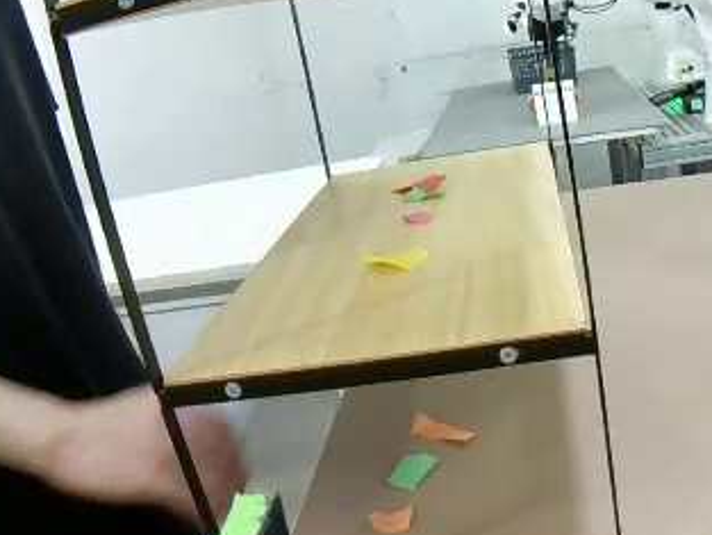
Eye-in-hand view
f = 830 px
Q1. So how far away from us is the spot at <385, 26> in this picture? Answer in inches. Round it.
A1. Roughly 132 in from the viewpoint.

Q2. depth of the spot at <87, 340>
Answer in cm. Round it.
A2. 60 cm or so.

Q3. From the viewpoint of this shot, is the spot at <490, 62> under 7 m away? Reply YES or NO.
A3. YES

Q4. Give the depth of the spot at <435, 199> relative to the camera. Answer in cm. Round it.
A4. 59 cm from the camera.

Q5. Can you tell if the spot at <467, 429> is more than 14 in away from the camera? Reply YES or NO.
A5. YES

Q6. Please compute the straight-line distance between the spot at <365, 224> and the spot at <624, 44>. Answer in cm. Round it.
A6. Around 280 cm.

